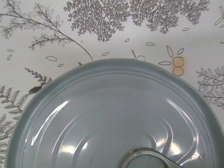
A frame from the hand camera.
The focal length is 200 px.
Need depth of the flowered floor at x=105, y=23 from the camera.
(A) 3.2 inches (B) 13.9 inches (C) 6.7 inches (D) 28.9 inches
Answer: (C) 6.7 inches
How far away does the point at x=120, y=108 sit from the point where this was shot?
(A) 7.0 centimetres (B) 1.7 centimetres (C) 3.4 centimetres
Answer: (A) 7.0 centimetres
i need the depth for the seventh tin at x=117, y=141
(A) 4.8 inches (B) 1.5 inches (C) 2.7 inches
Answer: (C) 2.7 inches
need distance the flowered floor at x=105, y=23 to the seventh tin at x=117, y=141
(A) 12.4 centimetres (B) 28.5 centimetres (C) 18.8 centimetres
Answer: (A) 12.4 centimetres
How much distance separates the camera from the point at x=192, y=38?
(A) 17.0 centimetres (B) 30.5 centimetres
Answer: (A) 17.0 centimetres
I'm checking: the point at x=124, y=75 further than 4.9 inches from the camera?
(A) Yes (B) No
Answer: (B) No
